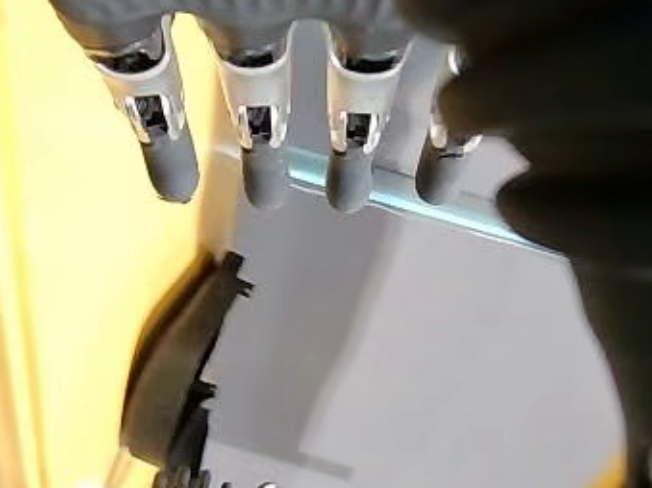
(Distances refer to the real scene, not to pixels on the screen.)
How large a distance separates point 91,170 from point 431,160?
168mm

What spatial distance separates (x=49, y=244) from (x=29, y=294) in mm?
22

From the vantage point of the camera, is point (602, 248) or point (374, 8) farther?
point (374, 8)

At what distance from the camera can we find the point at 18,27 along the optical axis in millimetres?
174

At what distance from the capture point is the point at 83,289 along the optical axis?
0.288m

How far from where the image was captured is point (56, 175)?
224 millimetres

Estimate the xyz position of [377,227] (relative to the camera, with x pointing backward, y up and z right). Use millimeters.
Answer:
(-989, 24, 88)

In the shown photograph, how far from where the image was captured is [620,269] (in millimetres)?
57

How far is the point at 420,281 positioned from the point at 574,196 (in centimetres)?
98.8

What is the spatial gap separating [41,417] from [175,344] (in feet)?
0.553

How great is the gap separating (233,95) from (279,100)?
1.1cm

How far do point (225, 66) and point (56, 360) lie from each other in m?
0.212

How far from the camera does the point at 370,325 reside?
1.092 m

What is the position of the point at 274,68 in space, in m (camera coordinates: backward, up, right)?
(-0.125, 0.036, -0.011)

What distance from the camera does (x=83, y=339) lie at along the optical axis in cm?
30.8

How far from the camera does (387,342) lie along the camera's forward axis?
3.638 feet

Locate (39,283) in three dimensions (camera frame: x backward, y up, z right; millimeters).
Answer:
(-235, -17, -119)

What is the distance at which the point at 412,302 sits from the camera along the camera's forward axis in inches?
41.59

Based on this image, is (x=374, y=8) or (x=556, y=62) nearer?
(x=556, y=62)

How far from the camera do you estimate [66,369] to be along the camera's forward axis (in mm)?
292

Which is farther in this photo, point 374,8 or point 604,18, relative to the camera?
point 374,8
